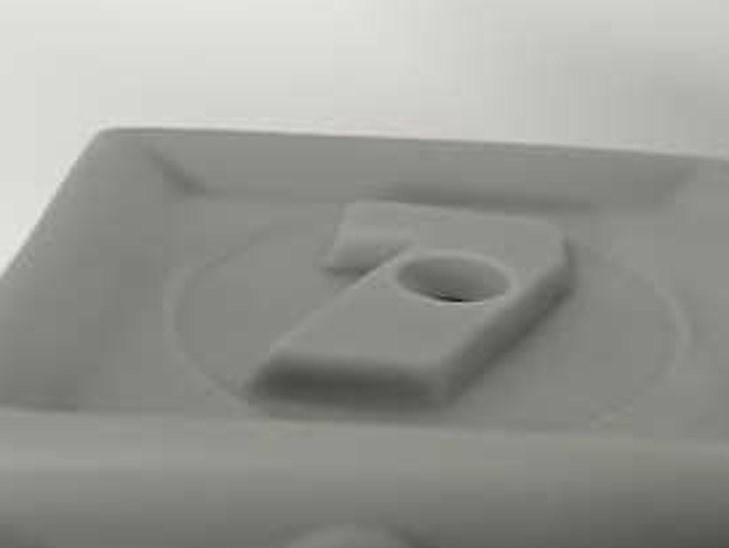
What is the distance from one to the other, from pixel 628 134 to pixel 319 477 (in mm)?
177

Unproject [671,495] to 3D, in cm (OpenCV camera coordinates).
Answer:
(1.7, 1.2, 7.4)

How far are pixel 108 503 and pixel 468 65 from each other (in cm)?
17.2

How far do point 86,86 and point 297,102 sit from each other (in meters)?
0.04

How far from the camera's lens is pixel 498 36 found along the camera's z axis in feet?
0.77

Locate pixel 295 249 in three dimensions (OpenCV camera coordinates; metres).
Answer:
(-0.005, -0.002, 0.102)

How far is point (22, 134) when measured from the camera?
24.5 centimetres

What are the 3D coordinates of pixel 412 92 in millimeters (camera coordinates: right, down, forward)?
(8, -32, 238)

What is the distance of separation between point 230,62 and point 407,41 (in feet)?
0.10

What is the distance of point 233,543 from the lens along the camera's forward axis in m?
0.07

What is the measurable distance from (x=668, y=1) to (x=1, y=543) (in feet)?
0.59

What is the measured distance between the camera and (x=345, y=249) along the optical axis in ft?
0.33

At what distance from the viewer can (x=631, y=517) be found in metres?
0.07

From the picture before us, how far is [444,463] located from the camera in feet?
0.24

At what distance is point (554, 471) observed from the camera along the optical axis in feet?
0.24

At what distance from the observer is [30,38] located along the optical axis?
0.24 m

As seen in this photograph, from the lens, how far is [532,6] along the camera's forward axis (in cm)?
23.1
